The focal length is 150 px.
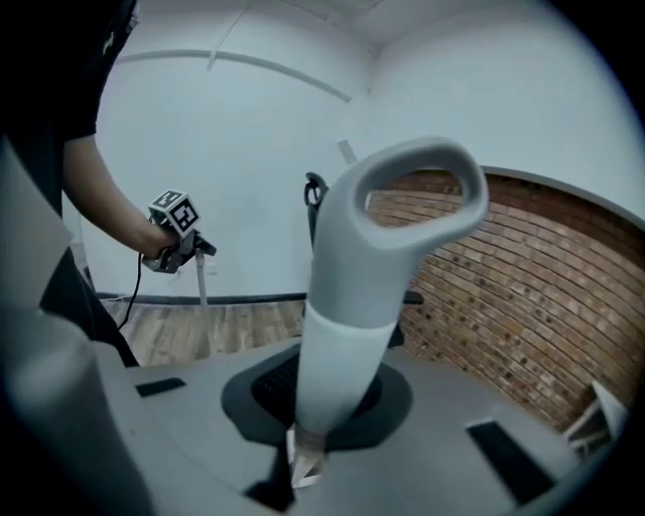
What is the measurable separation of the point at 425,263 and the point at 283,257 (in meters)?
1.15

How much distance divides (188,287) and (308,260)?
44.96 inches

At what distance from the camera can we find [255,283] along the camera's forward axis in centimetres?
134.4

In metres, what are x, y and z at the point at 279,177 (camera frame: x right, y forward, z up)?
(-0.350, 1.091, 0.658)

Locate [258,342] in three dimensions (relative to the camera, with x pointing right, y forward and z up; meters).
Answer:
(-0.520, 1.072, -0.644)

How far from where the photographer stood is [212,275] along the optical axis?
1130mm

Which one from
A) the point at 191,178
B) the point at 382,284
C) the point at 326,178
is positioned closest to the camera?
the point at 382,284

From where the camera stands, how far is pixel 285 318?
1.34m

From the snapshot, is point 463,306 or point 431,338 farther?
point 431,338

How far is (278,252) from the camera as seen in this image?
1.33 m

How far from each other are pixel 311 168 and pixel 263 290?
1199 millimetres

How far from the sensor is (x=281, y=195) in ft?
3.78

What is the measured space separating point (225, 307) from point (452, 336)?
183.3 centimetres

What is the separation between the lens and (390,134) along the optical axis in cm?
92.0

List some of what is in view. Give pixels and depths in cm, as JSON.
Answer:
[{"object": "looped handle", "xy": [378, 262], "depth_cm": 4.9}]

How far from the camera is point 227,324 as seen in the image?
1.15m

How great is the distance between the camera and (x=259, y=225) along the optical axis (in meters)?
1.17
